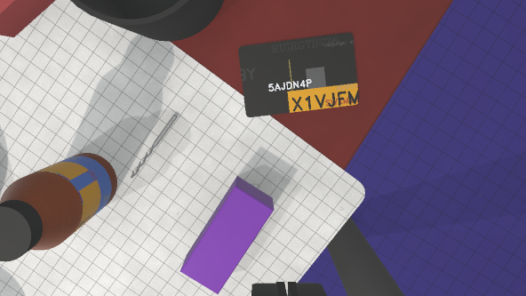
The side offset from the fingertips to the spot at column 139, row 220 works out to 9.4cm left.
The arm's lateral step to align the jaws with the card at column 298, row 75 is 3.1cm right.
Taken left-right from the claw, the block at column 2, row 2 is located 17.0cm left.
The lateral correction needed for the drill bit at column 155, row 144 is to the left.
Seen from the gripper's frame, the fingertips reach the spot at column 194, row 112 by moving 4.9cm left, 2.3cm up and 23.9cm forward.
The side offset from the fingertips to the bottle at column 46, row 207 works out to 12.2cm left.
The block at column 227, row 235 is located 21.4cm from the end effector's fingertips.
